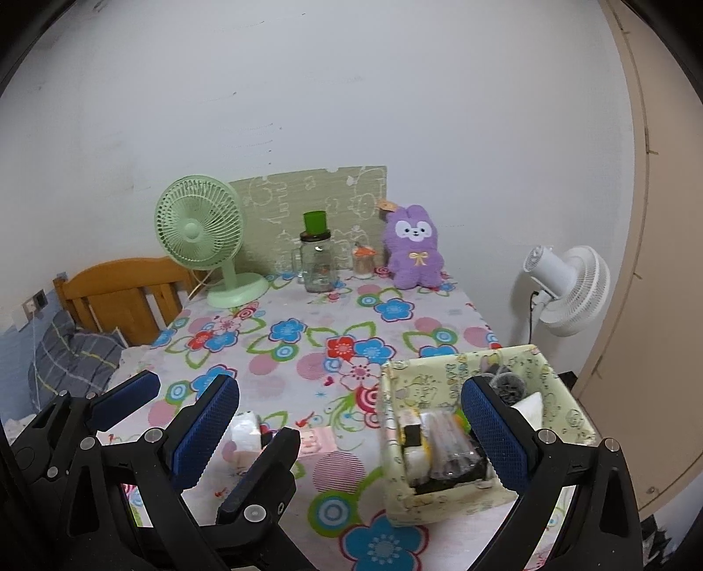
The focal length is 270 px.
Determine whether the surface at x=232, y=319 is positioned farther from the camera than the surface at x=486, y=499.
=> Yes
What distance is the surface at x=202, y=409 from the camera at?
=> 8.1 cm
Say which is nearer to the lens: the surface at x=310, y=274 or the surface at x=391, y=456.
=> The surface at x=391, y=456
